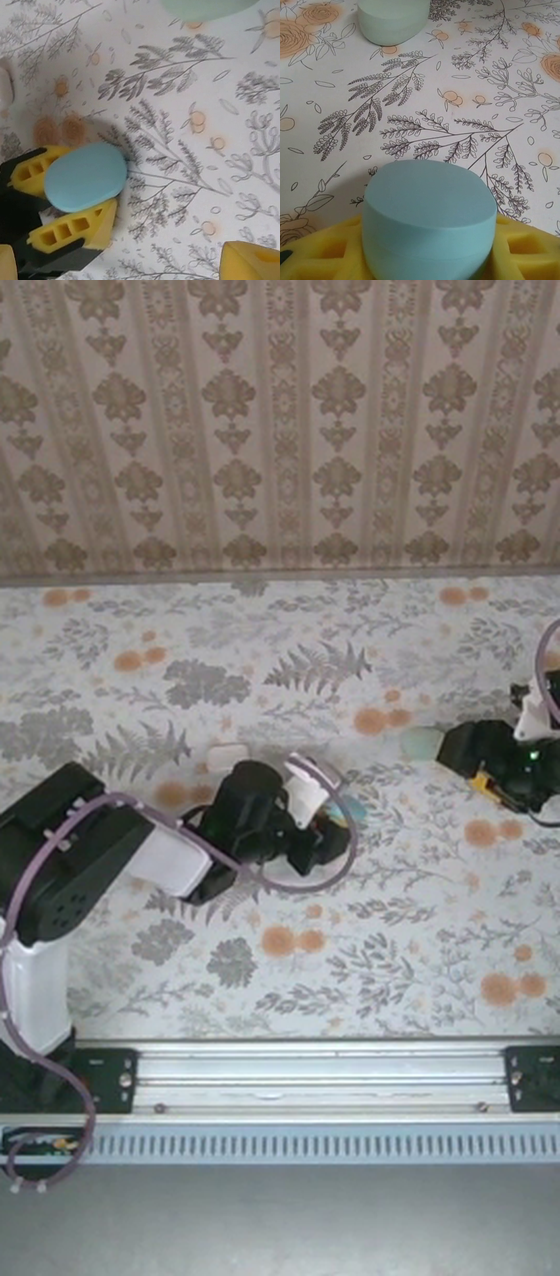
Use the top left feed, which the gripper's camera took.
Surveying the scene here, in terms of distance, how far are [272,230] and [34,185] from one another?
16.3cm

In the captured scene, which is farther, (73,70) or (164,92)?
(73,70)

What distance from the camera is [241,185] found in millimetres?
205

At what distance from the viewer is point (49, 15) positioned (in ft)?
0.970

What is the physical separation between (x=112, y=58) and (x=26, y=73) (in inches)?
4.59

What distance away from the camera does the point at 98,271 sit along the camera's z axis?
29.6 cm

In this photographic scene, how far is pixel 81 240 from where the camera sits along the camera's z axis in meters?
0.234

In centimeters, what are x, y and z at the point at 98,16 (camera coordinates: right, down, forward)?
(-3.2, -9.4, 25.8)

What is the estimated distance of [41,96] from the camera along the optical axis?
0.316m

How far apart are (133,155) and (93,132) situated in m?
0.044

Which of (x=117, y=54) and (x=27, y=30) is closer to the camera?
(x=117, y=54)

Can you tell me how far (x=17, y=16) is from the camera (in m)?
0.326

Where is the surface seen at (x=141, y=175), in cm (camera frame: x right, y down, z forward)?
(0.0, 2.5, 25.2)

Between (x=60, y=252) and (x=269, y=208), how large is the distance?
0.435 feet

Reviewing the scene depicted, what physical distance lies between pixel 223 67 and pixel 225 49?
0.011 metres

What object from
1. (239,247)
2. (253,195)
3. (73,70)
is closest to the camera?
(239,247)

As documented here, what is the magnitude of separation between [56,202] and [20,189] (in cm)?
4.2

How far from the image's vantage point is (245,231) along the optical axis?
0.207m

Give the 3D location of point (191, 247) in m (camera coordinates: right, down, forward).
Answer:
(0.033, 0.070, 0.232)

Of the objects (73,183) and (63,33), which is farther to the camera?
(63,33)

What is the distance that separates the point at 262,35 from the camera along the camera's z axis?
0.612 feet

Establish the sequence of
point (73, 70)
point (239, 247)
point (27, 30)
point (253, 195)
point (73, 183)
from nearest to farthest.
1. point (239, 247)
2. point (253, 195)
3. point (73, 183)
4. point (73, 70)
5. point (27, 30)

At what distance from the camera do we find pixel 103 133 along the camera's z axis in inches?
10.67
